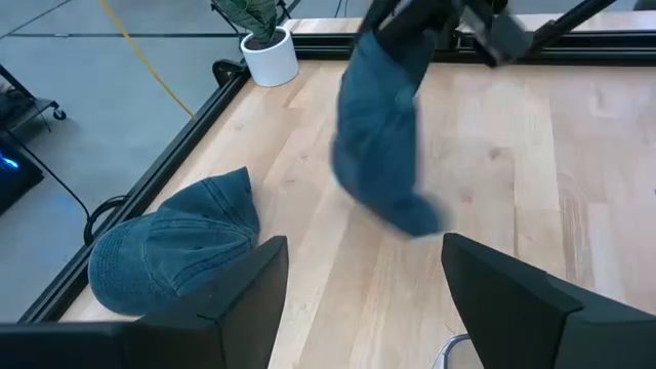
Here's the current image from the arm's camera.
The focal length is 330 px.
After going 100 mm forward, am I still short of the hat located at (162, 252)? Answer: yep
The blue cloth located at (374, 144) sideways from the fingers: how far, in millimetres? Answer in a sentence. Answer: The side-to-side move that centers the gripper on the blue cloth located at (374, 144) is 24 mm to the right.
To center the gripper on the hat located at (162, 252), go left or right? Answer in a sentence. Answer: With respect to the fingers, the hat located at (162, 252) is located on the left.
I'd like to know the vertical offset, gripper frame, from my fingers' line to the hat located at (162, 252). Answer in millimetres. Answer in a sentence. Answer: Measured in the wrist cam image, the hat located at (162, 252)'s vertical distance from the end effector's aim line is 132 mm down.
